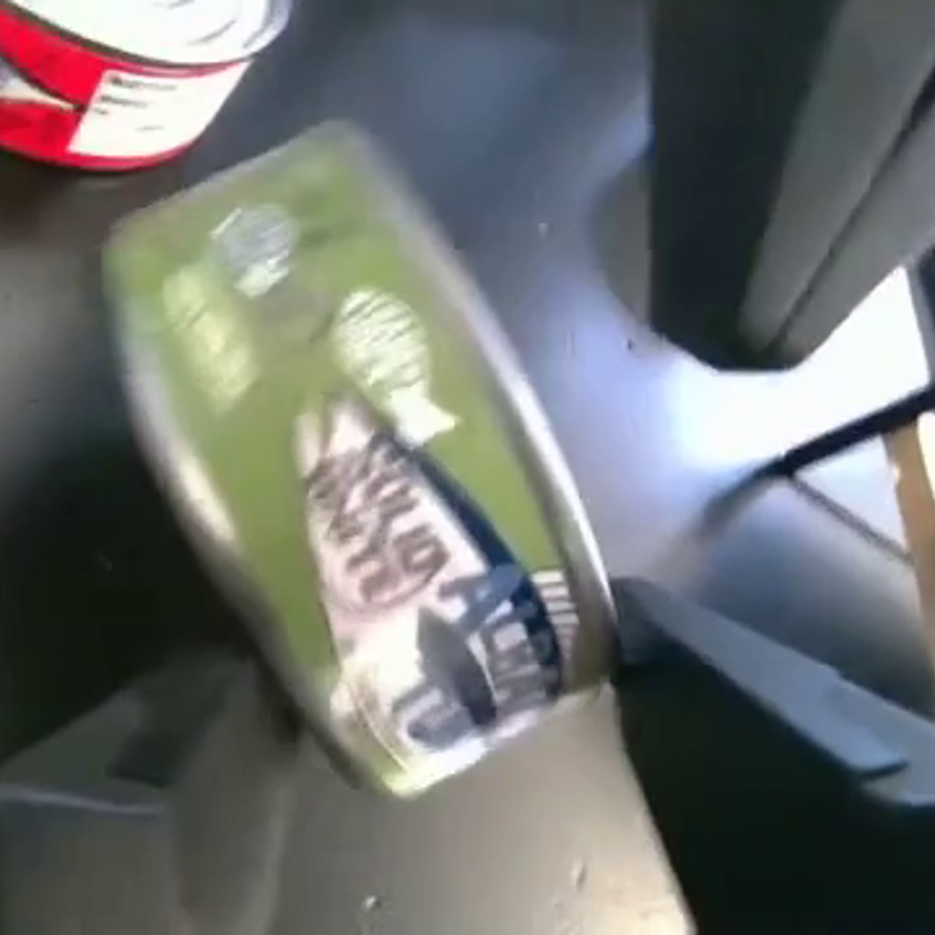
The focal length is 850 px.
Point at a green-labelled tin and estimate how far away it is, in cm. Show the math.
Pixel: (370, 572)
Edge pixels: (210, 178), (507, 741)
Apparent size = sqrt((507 - 210)^2 + (741 - 178)^2) = 637 px
Actual size ≈ 6.3 cm
Depth = focal length * actual size / apparent size = 850 * 6.3 / 637 = 8.4 cm
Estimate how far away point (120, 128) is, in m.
0.146
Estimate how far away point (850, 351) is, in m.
0.383
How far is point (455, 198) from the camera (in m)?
0.233
